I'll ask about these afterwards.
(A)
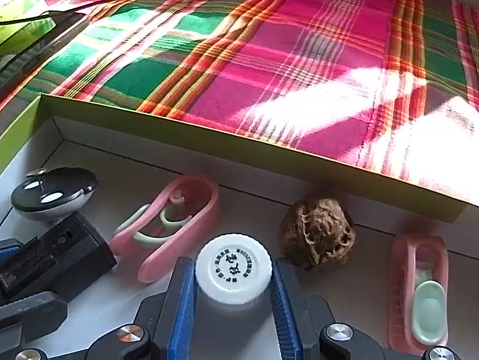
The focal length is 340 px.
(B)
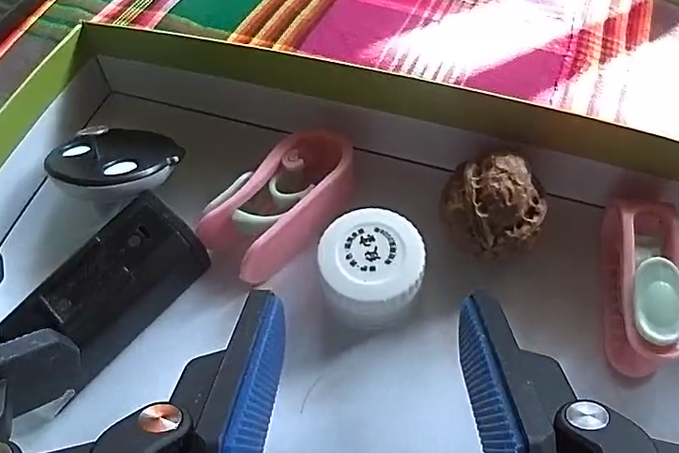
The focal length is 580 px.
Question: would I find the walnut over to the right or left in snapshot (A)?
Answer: Right

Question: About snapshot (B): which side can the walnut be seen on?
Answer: Right

